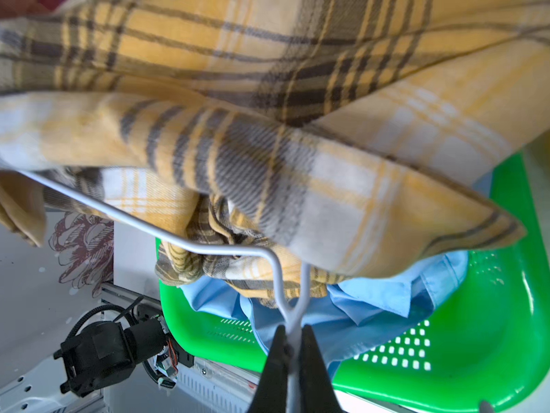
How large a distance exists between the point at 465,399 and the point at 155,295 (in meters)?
0.55

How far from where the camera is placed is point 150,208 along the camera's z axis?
141 mm

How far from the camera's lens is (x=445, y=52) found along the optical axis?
8.1 centimetres

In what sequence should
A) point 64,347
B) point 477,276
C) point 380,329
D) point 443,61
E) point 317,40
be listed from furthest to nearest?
point 64,347, point 380,329, point 477,276, point 317,40, point 443,61

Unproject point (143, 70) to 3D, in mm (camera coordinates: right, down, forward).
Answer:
(-65, -63, 120)

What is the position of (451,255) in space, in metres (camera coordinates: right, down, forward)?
(0.151, 0.039, 0.186)

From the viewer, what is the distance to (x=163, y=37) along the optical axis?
116 mm

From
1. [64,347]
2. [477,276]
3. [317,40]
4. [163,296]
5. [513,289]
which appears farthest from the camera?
[64,347]

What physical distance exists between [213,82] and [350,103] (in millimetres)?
69

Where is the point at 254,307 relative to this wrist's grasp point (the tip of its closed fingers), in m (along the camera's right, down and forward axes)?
(-0.028, 0.048, 0.148)

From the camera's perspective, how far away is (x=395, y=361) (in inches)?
6.66

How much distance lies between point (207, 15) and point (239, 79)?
0.106 feet

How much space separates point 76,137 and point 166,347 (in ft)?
1.57

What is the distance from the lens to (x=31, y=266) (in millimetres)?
581

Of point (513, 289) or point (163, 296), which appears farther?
point (163, 296)

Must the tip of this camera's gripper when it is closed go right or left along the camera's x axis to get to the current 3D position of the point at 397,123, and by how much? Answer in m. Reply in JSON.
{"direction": "right", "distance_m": 0.038}

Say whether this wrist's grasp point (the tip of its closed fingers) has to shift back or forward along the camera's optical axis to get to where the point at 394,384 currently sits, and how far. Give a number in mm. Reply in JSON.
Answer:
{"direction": "forward", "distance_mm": 61}

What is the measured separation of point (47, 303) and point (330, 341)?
0.73 meters

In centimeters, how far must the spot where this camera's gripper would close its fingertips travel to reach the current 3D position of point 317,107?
9.0

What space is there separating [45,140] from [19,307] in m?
0.71

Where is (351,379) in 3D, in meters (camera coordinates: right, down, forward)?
(0.058, 0.121, 0.172)

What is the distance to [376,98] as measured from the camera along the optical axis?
0.277 ft

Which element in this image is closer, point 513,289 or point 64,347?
point 513,289

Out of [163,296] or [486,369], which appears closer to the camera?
[486,369]

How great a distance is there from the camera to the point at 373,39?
0.10 metres

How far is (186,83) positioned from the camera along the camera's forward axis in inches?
4.64

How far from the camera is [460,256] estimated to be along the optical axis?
182 millimetres
